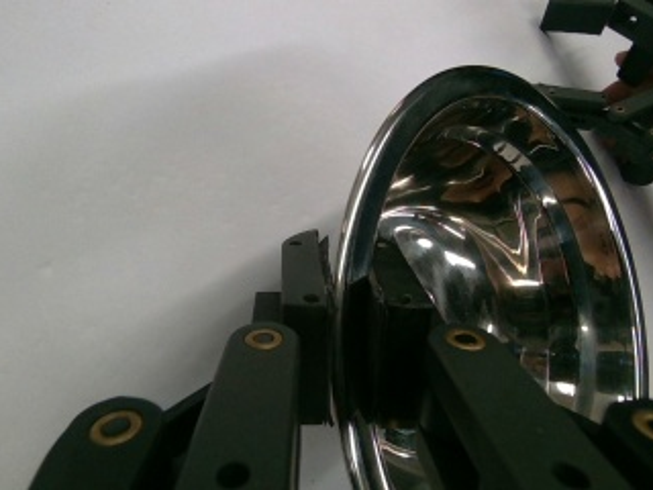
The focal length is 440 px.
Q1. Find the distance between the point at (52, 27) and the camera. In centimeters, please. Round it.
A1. 13

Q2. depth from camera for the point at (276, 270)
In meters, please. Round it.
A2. 0.16

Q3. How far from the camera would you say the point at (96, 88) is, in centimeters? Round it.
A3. 14

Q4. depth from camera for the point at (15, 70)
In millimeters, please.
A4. 123

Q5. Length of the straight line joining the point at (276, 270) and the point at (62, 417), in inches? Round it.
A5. 3

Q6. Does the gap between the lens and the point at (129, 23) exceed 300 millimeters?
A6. No

